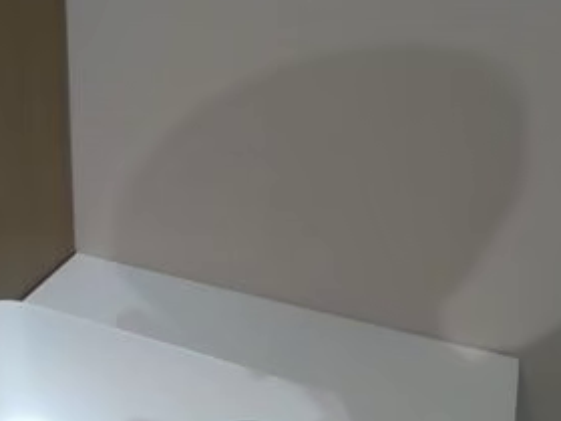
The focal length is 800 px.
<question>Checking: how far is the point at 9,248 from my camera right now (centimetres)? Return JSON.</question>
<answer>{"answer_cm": 77.0}</answer>
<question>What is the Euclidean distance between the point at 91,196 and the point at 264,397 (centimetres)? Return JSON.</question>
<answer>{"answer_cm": 39.9}</answer>
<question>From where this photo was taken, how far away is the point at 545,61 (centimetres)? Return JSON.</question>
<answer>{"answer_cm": 67.6}</answer>
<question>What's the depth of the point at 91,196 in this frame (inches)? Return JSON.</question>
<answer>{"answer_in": 34.1}</answer>
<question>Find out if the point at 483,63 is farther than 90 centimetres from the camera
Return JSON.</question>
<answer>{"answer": false}</answer>
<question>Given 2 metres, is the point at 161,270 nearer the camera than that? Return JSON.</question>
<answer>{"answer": true}</answer>
